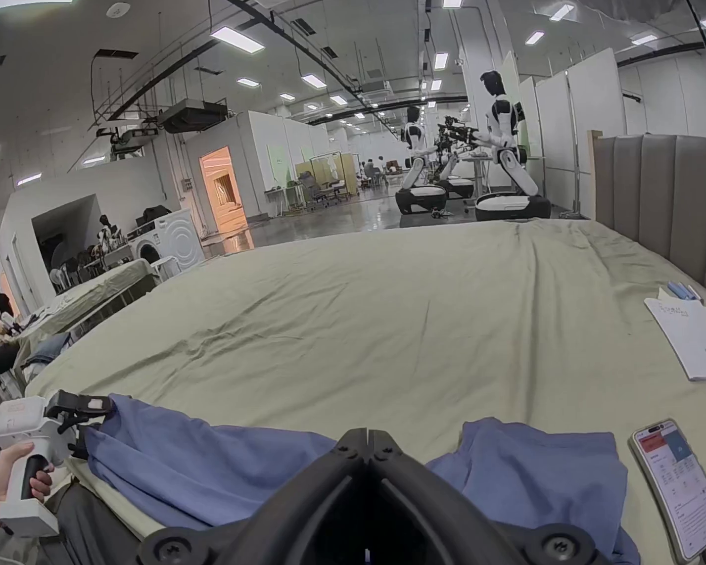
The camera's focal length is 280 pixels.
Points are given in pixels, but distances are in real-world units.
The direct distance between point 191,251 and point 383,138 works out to 6.5 meters.
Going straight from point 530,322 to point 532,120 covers 4.6 meters.
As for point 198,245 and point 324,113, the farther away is point 324,113.
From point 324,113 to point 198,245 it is 6.8 meters.
